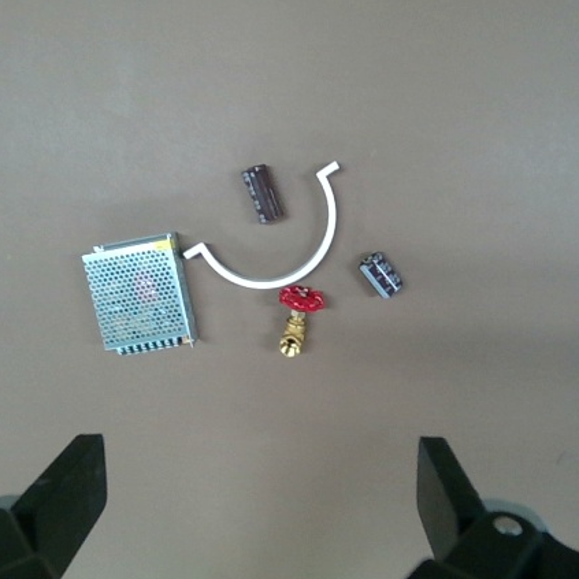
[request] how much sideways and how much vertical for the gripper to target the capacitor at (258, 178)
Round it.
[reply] 3 centimeters left / 12 centimeters up
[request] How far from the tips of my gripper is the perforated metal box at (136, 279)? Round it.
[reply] approximately 45 centimeters
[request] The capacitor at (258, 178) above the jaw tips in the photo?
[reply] yes
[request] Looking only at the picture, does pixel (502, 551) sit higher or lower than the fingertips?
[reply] lower
